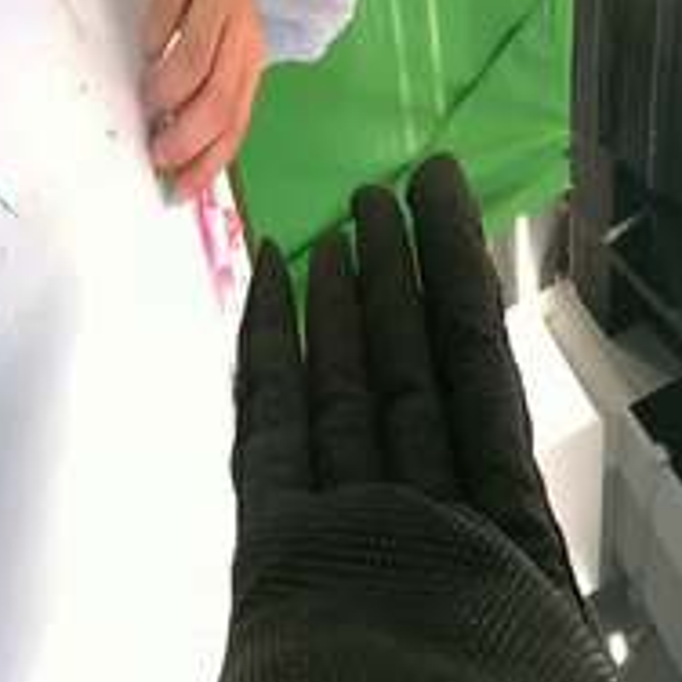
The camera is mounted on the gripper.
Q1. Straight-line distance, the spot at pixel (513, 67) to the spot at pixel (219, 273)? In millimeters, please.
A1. The distance is about 1288 mm.

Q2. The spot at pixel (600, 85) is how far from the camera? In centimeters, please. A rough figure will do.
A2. The spot at pixel (600, 85) sits about 206 cm away.

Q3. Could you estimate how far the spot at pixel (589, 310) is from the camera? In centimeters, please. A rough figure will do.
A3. 274 cm.

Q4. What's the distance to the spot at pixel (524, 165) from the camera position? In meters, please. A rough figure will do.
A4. It's about 1.45 m away.

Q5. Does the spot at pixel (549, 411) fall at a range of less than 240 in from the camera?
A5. yes

